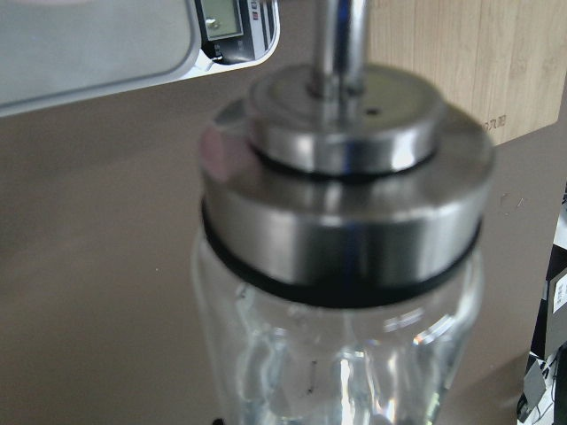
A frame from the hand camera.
Point x=492, y=142 is at a depth of 37.8cm.
Comparing how far point x=193, y=346 and point x=380, y=42 are from the camera, the nearer is point x=380, y=42.
Point x=205, y=186 sits 29.9cm from the camera.
The camera is separated from point x=224, y=92 by 26.0cm.
The range from the camera to point x=83, y=327 is 27.5cm.
From where the picture was taken, point x=400, y=50 is about 29.2cm away.
In the real scene, point x=224, y=92 and point x=193, y=346 are separated by 19.7cm, point to point.
